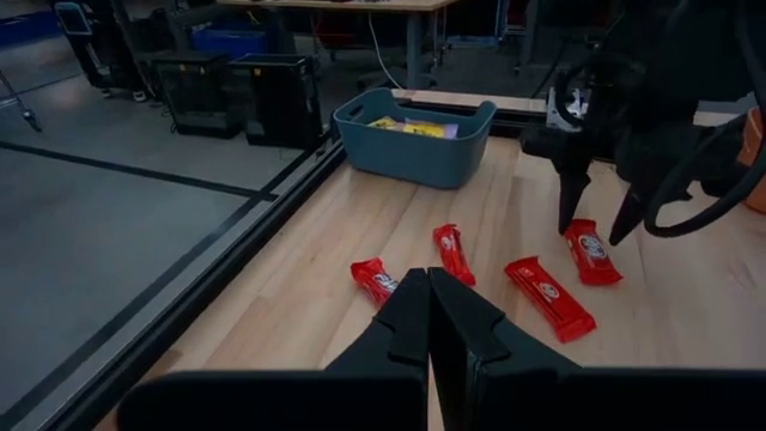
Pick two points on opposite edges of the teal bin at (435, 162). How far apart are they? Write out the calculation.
Physical span ≈ 19.5 cm
Edge pixels: (338, 129), (484, 147)
Span in pixels = sqrt((484 - 338)^2 + (147 - 129)^2) = 147 px
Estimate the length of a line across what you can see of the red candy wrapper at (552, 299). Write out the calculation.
Physical span ≈ 8.6 cm
Edge pixels: (521, 260), (581, 336)
Span in pixels = sqrt((581 - 521)^2 + (336 - 260)^2) = 97 px
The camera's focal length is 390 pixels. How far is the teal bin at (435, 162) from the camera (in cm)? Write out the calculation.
Depth = focal length * physical span / span in pixels = 390 * 19.5 / 147 = 51.7 cm
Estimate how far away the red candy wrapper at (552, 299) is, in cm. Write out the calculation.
Depth = focal length * physical span / span in pixels = 390 * 8.6 / 97 = 34.6 cm
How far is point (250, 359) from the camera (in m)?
0.321
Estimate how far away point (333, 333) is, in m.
0.338
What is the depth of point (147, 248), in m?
1.759
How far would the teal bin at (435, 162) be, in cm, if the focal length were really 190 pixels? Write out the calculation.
Depth = focal length * physical span / span in pixels = 190 * 19.5 / 147 = 25.2 cm
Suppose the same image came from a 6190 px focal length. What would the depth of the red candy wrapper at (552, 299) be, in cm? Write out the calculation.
Depth = focal length * physical span / span in pixels = 6190 * 8.6 / 97 = 548.8 cm
